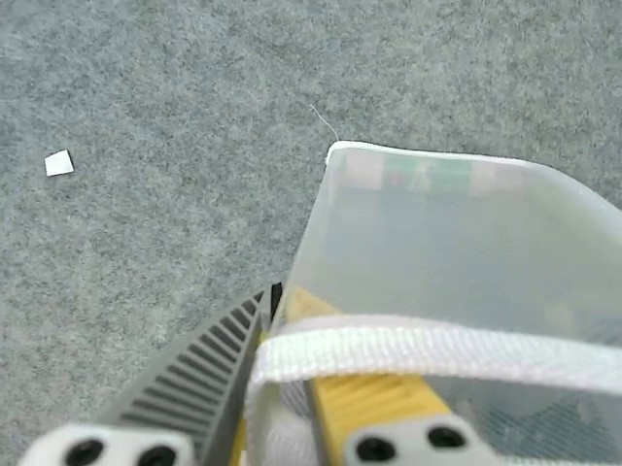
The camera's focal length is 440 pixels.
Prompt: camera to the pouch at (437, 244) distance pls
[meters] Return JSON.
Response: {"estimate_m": 0.207}

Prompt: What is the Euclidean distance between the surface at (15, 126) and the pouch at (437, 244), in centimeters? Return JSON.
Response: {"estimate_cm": 23.8}

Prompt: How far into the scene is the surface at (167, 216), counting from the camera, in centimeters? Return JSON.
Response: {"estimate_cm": 26.5}

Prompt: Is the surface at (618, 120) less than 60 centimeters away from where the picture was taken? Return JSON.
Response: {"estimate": true}

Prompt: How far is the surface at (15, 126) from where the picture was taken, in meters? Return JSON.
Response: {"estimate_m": 0.250}

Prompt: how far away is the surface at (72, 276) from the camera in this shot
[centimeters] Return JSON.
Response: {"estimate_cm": 26.3}

